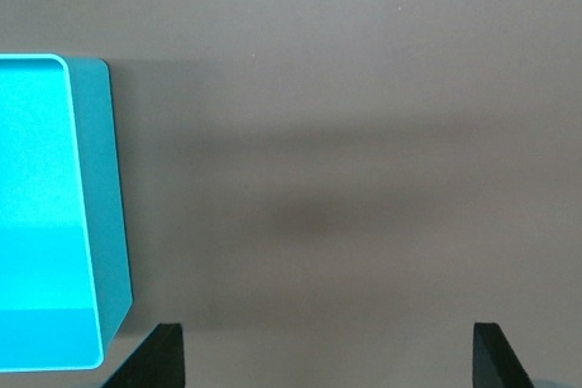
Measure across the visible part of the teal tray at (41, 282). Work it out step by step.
True size ~ 33.9 cm
Edges: (41, 54), (41, 369)
Size in pixels = 369 - 54 = 315 px
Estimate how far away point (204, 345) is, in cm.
62.0
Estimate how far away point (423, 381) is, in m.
0.647
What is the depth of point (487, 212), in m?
0.595
